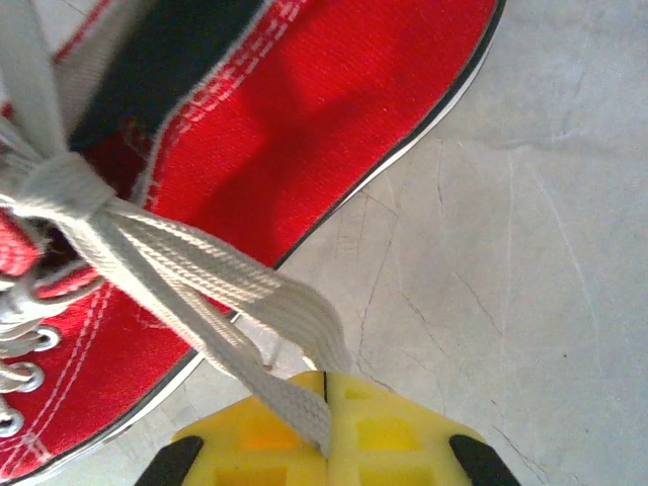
### Across and up/down, how far is the shoe at x=172, y=120 from where the TCP is pointing, in meters?
Move 0.032 m to the left and 0.059 m up.

### Would a move to the left bring the gripper in line with the knot at x=62, y=191?
yep

### find the forward offset of the shoe at x=172, y=120 from the fingertips along the approach axis
Use meters.
0.018 m more.

### vertical distance from gripper axis to the knot at x=62, y=191 (tool frame), in meters?
A correction of 0.053 m up.

